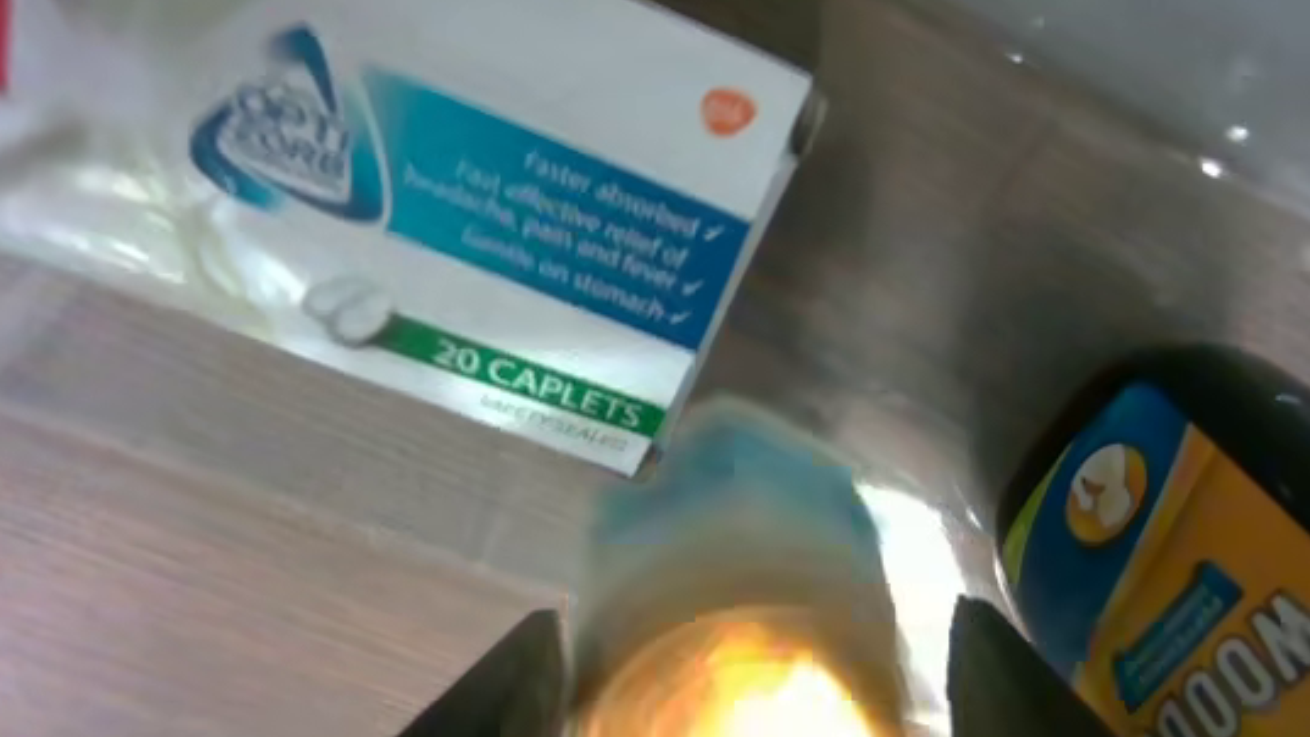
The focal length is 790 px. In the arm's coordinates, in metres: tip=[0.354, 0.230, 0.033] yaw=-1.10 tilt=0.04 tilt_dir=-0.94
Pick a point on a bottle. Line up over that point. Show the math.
Bottle: at (1262, 577)
Spot straight below the gripper: (717, 458)
Error right in the picture ≈ 0.054 m
Error up in the picture ≈ 0.018 m (as if seen from straight overhead; perspective puts the point's pixel below the landing spot)
Picture right, in the arm's axes = (cos(yaw), sin(yaw)) = (cos(-1.10), sin(-1.10)) = (0.454, -0.891)
Picture up, in the arm's axes = (-sin(yaw), cos(yaw)) = (0.891, 0.454)
Move = error right * picture right + error up * picture up = 0.054 * (0.454, -0.891) + 0.018 * (0.891, 0.454) = (0.041, -0.040) m
Goal = tip + move = (0.354, 0.230) + (0.041, -0.040) = (0.395, 0.190) m
Distance to move = sqrt(0.041^2 + (-0.040)^2) = 0.057 m
Lined up to begin with (within 0.02 m)? 0.057 >= 0.02, so no
